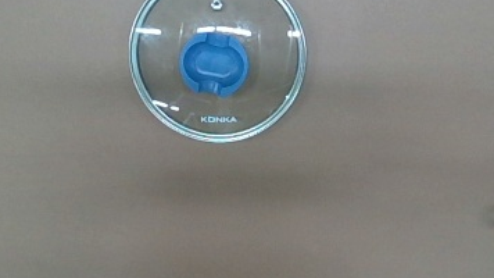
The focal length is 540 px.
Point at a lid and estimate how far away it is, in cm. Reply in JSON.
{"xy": [219, 49], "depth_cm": 46.6}
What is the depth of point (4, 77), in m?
0.52
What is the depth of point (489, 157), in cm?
56.4
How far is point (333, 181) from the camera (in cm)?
56.5
